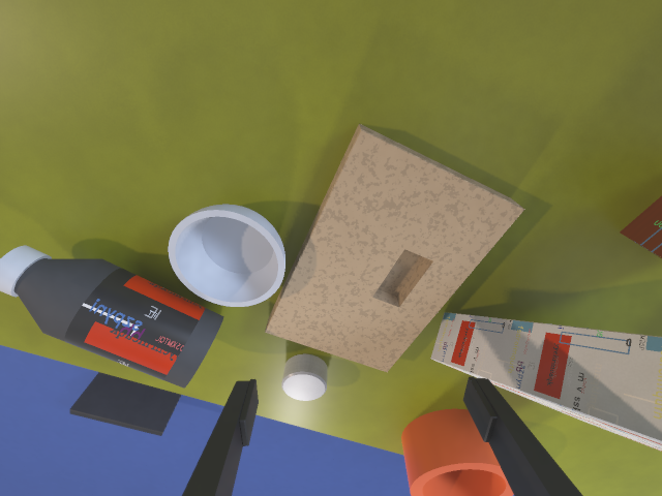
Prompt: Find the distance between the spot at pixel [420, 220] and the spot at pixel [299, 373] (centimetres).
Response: 15.9

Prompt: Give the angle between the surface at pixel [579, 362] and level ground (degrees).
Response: 90

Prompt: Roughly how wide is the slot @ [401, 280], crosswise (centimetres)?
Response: 2.1

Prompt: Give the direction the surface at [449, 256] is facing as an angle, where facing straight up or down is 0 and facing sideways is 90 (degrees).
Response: 0

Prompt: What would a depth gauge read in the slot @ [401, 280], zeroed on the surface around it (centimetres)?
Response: 1.2

